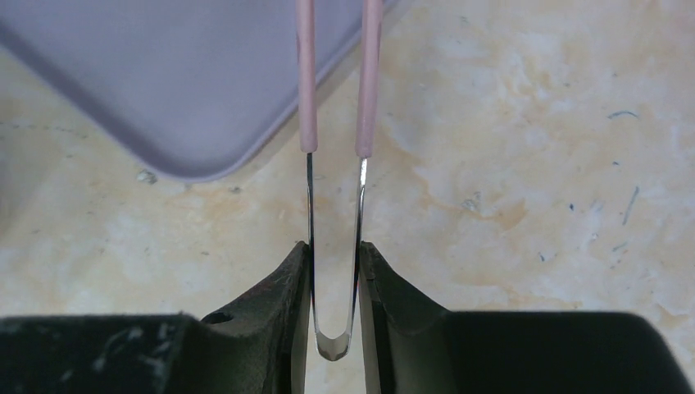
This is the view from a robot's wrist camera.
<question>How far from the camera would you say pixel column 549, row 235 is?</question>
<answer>209 millimetres</answer>
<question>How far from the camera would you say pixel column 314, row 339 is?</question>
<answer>202 millimetres</answer>
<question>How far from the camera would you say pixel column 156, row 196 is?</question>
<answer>178 millimetres</answer>
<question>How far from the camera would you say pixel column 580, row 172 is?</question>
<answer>203 millimetres</answer>
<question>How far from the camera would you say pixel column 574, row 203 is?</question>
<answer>207 millimetres</answer>
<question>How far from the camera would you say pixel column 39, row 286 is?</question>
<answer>179 millimetres</answer>
